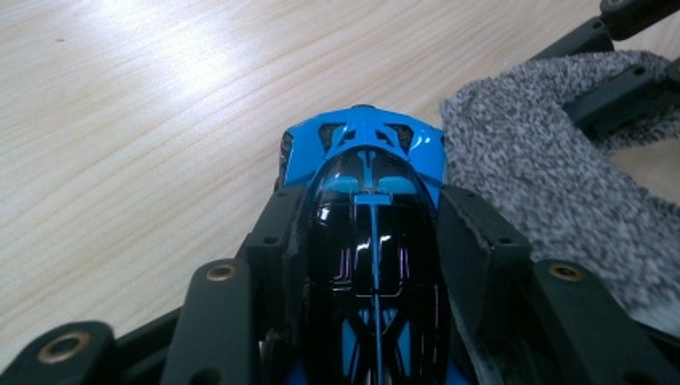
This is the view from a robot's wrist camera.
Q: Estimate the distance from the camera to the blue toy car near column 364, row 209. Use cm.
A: Roughly 9.4 cm
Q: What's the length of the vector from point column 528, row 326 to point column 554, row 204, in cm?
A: Roughly 4.1 cm
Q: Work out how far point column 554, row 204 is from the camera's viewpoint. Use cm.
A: Roughly 9.3 cm
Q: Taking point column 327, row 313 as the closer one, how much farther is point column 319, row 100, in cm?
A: Roughly 9.8 cm
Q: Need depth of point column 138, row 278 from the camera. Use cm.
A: Roughly 12.8 cm
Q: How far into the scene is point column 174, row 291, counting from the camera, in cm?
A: Roughly 12.6 cm
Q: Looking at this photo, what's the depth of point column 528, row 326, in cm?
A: Roughly 6.6 cm
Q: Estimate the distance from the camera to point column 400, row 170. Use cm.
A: Roughly 11.2 cm
